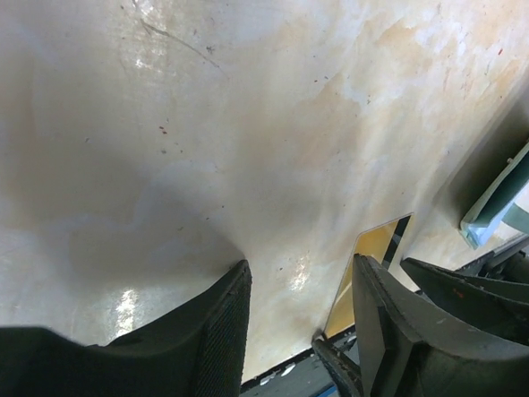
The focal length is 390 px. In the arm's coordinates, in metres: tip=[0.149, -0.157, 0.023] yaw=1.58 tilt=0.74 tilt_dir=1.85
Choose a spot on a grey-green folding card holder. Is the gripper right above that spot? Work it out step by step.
Grey-green folding card holder: pixel (496, 208)
Going straight down, the gripper lands at: (280, 243)
Offset right in the image ≈ 0.174 m
Offset up in the image ≈ -0.061 m (as if seen from straight overhead; perspective puts the point's pixel above the landing spot)
Image right, in the arm's axes = (cos(yaw), sin(yaw)) = (cos(1.58), sin(1.58)) = (-0.009, 1.000)
Image up, in the arm's axes = (-sin(yaw), cos(yaw)) = (-1.000, -0.009)
Move = offset right · image right + offset up · image up = 0.174 · (-0.009, 1.000) + (-0.061) · (-1.000, -0.009) = (0.059, 0.175) m
New position = tip + move = (0.149, -0.157) + (0.059, 0.175) = (0.208, 0.018) m
Distance to move = √(0.059² + 0.175²) = 0.185 m
Lined up (within 0.02 m)? 0.185 ≥ 0.02, so no
